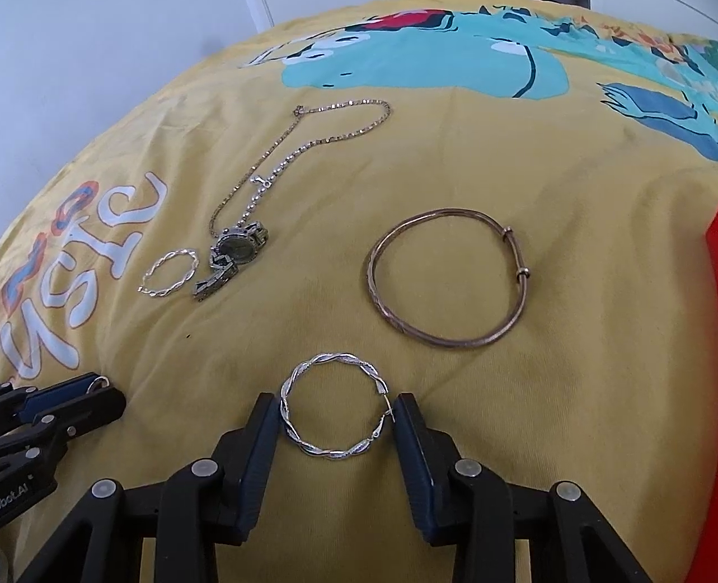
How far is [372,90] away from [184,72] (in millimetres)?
689

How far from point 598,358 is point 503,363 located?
0.038 m

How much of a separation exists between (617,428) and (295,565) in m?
0.115

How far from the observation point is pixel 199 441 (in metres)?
0.113

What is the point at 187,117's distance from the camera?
325 millimetres

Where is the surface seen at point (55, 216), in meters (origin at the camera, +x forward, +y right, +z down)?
(0.293, -0.367, -0.102)

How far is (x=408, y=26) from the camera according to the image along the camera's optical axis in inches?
16.27

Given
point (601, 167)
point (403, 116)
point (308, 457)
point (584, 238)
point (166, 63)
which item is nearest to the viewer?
point (308, 457)

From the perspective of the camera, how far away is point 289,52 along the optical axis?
0.439 metres

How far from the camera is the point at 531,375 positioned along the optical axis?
106 millimetres

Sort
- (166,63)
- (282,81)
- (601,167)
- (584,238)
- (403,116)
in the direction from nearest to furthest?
1. (584,238)
2. (601,167)
3. (403,116)
4. (282,81)
5. (166,63)

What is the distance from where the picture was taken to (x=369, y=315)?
0.135 m

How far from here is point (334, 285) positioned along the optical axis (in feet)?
0.483

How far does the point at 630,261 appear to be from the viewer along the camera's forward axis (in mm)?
119

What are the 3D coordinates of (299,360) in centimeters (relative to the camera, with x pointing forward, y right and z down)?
(12.9, -2.3, 2.6)

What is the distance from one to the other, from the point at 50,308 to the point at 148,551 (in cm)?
19.6

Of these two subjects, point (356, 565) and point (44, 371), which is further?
point (44, 371)

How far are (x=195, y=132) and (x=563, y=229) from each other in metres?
0.320

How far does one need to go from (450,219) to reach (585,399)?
0.324ft

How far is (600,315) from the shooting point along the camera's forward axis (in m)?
0.111

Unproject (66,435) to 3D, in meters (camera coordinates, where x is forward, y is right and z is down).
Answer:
(0.103, -0.131, 0.063)

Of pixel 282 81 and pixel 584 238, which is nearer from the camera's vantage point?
pixel 584 238

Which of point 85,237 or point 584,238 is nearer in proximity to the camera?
point 584,238
